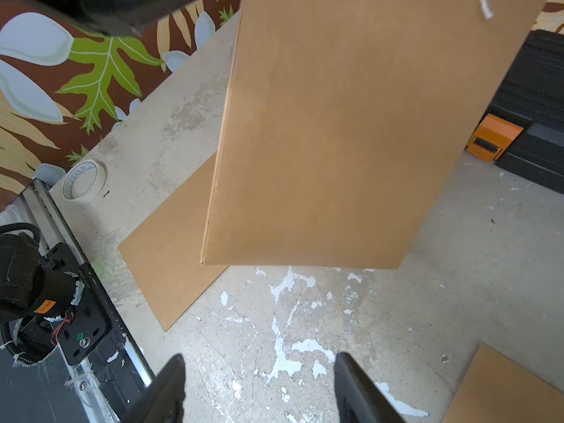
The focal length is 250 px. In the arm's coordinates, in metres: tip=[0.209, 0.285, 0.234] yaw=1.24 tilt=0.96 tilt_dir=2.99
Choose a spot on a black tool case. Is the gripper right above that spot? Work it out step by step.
Black tool case: at (535, 91)
Where the gripper would land: (307, 365)
Error right in the picture ≈ 0.279 m
Error up in the picture ≈ 0.256 m
Picture right, in the arm's axes = (cos(yaw), sin(yaw)) = (cos(1.24), sin(1.24)) = (0.325, 0.946)
Picture up, in the arm's axes = (-sin(yaw), cos(yaw)) = (-0.946, 0.325)
Move = error right · picture right + error up · picture up = 0.279 · (0.325, 0.946) + 0.256 · (-0.946, 0.325) = (-0.152, 0.347) m
Goal = tip + move = (0.209, 0.285) + (-0.152, 0.347) = (0.057, 0.632) m
Distance to move = √((-0.152)² + 0.347²) = 0.379 m
Lined up (within 0.02 m)? 0.379 ≥ 0.02, so no
